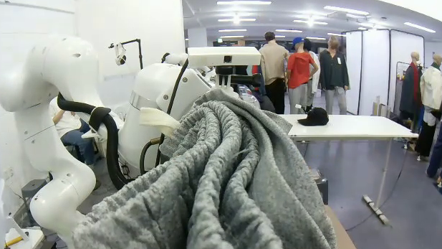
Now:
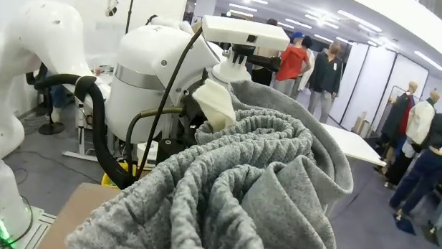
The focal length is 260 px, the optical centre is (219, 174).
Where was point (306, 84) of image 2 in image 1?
[318, 85]
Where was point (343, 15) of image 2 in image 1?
[329, 9]
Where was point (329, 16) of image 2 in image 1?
[316, 14]
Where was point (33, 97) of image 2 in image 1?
hidden
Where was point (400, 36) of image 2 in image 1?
[387, 13]
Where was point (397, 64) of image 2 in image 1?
[393, 40]
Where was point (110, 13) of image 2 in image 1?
[121, 62]
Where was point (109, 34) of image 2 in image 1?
[124, 82]
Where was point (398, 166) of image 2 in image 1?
[424, 137]
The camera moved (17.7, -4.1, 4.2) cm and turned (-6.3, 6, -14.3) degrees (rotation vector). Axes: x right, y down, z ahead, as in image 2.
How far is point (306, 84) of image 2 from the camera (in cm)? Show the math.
In image 1: (318, 85)
Lens distortion: too large to triangulate
Estimated depth: about 412.7 cm
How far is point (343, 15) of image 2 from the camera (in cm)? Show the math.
In image 1: (329, 9)
Lens distortion: too large to triangulate
Estimated depth: about 436.3 cm
